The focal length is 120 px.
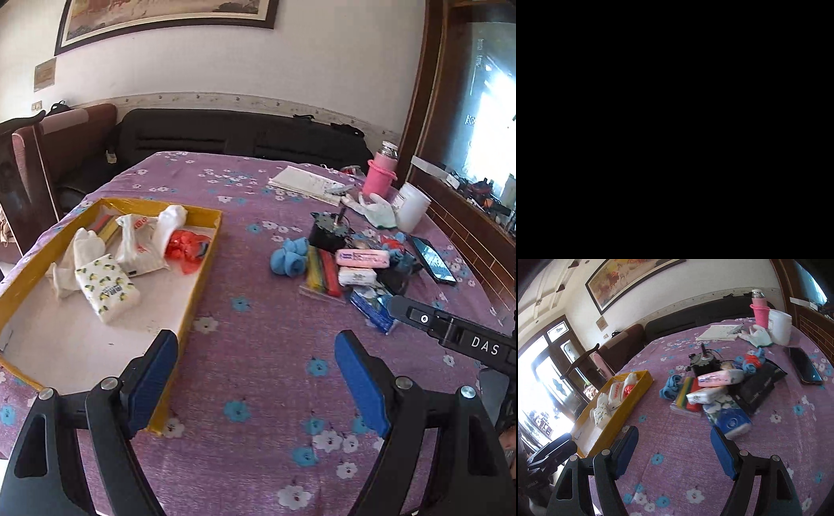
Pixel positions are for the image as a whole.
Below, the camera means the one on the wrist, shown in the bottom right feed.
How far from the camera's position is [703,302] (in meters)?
1.270

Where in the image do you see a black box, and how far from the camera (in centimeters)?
(758,387), 17.0 centimeters

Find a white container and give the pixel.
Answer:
[780,326]

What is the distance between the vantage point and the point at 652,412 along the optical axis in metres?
0.281

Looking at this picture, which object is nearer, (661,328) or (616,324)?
(661,328)

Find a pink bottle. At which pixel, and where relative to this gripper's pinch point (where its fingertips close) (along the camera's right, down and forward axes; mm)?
(759,310), offset (352, -386, 181)

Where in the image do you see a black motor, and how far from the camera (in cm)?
[704,363], 24.8 cm

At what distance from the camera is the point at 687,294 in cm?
125.4

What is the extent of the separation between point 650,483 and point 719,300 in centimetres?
172.7

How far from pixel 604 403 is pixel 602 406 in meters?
0.011

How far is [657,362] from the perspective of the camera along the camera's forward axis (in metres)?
0.470

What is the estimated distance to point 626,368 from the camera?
56.9 centimetres

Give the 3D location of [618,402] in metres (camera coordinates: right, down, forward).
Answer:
(-0.169, 0.020, 0.345)

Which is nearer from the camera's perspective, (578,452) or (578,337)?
(578,452)

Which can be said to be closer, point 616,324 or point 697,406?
point 697,406

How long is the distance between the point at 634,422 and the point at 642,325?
2047 millimetres

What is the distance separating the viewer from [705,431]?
19.4 centimetres

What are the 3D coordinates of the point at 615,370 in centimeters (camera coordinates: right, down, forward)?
(-54.1, -23.1, 100.7)

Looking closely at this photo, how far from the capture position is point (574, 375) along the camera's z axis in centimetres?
237.8

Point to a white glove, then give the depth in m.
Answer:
(756, 337), 0.288 m

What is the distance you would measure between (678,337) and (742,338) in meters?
0.397

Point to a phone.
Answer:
(804, 367)

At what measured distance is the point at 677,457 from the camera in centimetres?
17.8
